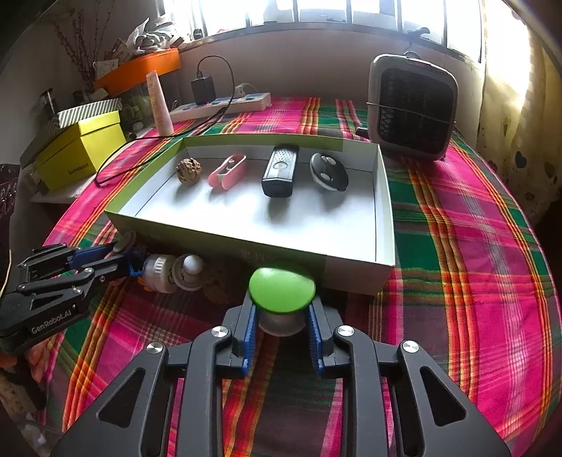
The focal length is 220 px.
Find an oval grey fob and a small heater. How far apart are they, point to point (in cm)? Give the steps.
Oval grey fob: at (328, 172), depth ≈ 18.7 cm
Small heater: at (413, 105), depth ≈ 18.3 cm
Gap in the image plane ≈ 14.7 cm
Depth gap = 18.7 - 18.3 = 0.4 cm
Total distance = √(gap in the image plane² + depth gap²) = √(14.7² + 0.4²) = 14.7 cm
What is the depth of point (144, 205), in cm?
21.1
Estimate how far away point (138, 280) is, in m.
0.143
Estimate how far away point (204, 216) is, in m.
0.190
